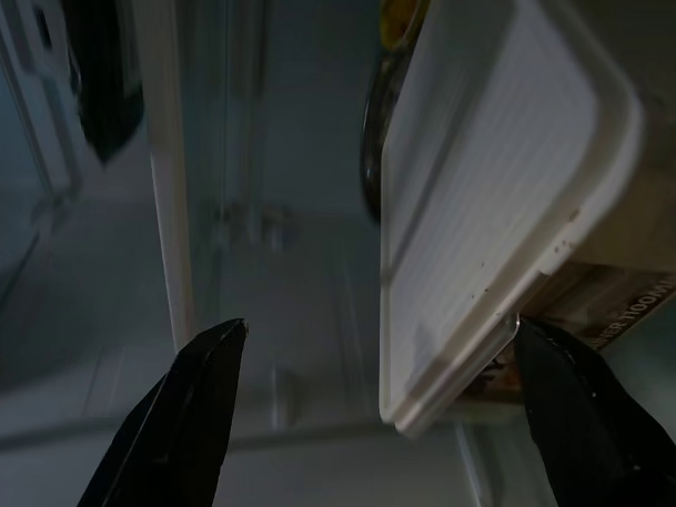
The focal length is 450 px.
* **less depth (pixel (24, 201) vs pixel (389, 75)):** pixel (389, 75)
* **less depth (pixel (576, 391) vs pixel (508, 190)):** pixel (576, 391)
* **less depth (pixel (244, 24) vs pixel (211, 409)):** pixel (211, 409)
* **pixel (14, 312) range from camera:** 38.0 centimetres
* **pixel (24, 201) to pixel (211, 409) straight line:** 49.8 centimetres
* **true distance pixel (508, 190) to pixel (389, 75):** 28.2 centimetres
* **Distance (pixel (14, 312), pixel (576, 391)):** 43.8 centimetres
